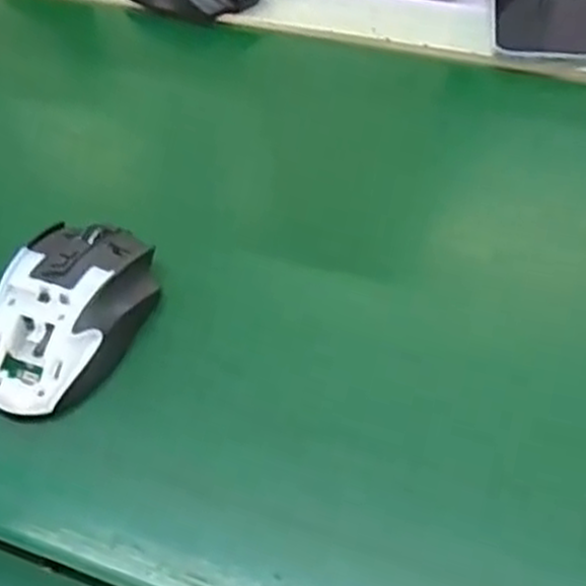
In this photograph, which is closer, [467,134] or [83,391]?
[83,391]

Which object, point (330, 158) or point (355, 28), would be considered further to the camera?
point (330, 158)

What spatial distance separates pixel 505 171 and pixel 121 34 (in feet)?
1.117

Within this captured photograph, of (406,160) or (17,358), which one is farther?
(406,160)

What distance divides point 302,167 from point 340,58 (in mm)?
101

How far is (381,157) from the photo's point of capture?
0.705 metres

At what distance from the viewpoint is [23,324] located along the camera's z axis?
395 millimetres

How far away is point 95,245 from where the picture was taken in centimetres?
42.3

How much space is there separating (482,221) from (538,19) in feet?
0.887

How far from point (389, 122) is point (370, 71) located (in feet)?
0.155

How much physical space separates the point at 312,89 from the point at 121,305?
0.335m

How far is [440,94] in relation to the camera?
2.193 feet

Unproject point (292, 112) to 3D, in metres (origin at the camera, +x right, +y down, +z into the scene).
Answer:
(0.000, -0.152, 0.681)

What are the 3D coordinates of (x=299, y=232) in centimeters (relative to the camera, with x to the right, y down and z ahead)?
(0.6, -5.5, 73.9)

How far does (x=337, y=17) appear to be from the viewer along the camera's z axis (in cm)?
59.1

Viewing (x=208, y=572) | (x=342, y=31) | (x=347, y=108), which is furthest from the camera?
(x=347, y=108)

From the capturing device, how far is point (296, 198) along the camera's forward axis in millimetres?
722

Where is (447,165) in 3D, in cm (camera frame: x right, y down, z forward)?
(13.2, -10.9, 70.1)

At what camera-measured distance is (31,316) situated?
39.5 centimetres

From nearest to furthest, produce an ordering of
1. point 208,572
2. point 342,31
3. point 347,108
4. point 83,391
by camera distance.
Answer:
point 208,572
point 83,391
point 342,31
point 347,108

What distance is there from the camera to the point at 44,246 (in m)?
0.421

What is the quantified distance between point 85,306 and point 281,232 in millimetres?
361

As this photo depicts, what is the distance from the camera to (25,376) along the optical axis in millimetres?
398
